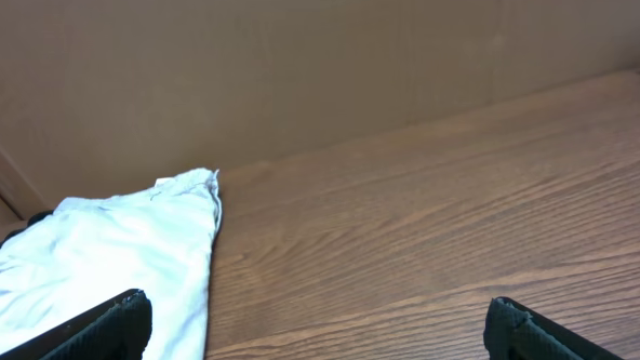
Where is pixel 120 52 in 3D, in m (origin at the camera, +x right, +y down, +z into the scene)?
(-0.288, -0.184, 0.507)

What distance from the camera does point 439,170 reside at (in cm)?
46.9

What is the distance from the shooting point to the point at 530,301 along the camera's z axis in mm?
272

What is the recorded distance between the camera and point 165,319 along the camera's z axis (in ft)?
0.978

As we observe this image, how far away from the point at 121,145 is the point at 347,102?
15.00 inches

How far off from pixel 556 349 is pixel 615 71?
2.534 feet

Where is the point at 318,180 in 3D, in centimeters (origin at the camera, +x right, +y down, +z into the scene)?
(-0.2, 0.0, 52.3)

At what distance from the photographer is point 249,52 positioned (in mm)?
529

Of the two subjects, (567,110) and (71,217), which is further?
(567,110)

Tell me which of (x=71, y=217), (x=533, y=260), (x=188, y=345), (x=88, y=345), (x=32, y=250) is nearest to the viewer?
(x=88, y=345)

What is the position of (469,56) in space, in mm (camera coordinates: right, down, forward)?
(247, -203, 578)

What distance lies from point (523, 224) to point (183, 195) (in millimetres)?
418

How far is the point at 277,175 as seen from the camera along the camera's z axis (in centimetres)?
56.4

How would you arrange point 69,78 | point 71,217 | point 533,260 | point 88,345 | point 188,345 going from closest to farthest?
point 88,345
point 188,345
point 533,260
point 71,217
point 69,78

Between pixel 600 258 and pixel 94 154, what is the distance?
2.250 ft

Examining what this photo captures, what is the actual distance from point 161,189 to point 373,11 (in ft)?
1.354

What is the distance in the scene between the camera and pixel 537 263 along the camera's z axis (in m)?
0.303

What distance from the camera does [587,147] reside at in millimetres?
440

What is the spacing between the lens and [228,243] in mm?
431

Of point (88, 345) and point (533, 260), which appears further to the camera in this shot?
point (533, 260)

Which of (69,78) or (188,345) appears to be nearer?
(188,345)

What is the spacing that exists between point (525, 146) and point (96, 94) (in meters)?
0.628

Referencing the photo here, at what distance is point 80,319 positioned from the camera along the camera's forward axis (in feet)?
0.237
